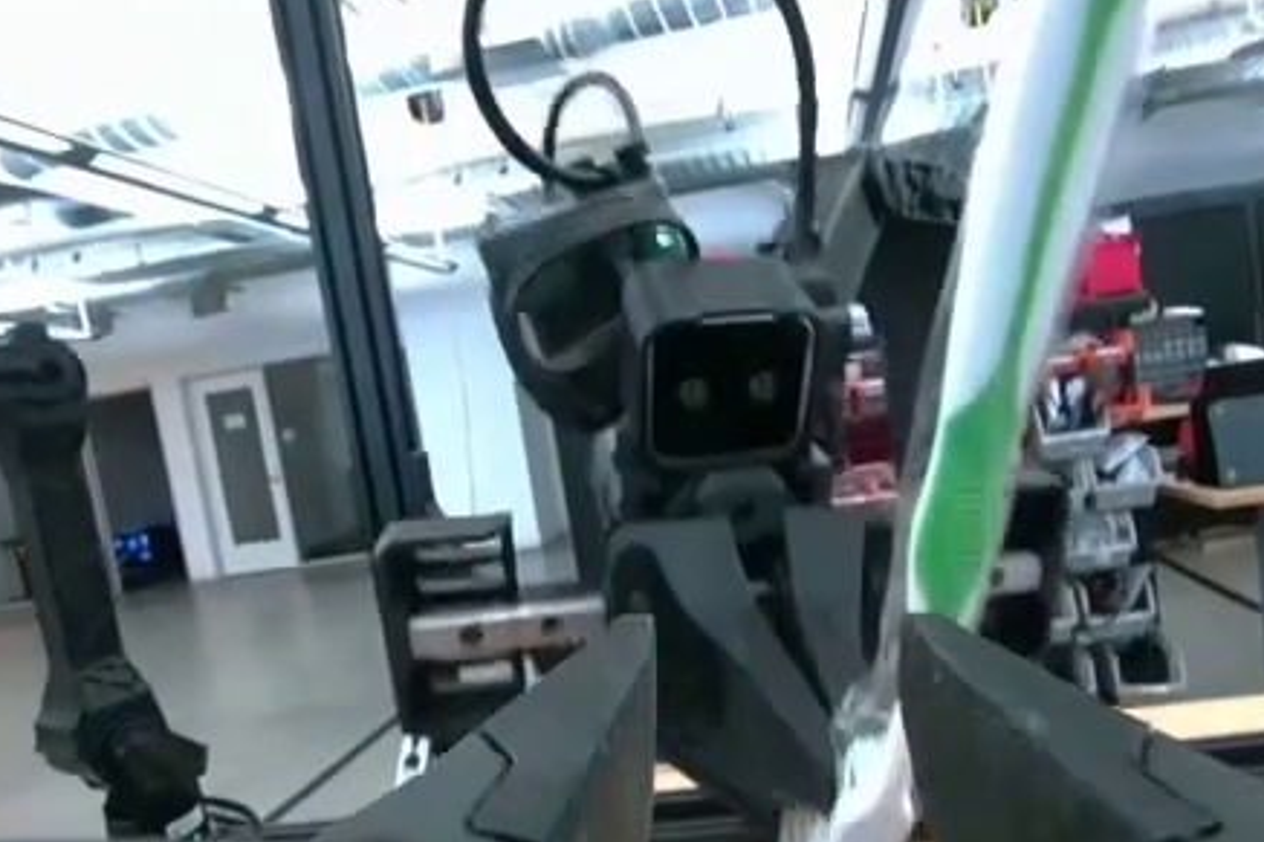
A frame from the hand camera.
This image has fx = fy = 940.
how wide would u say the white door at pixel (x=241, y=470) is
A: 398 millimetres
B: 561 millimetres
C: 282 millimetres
A: 398 millimetres
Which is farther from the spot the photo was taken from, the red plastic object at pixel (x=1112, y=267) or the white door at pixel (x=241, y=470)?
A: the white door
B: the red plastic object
A: the white door
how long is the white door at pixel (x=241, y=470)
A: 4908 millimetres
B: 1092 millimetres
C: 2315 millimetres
B: 1092 millimetres
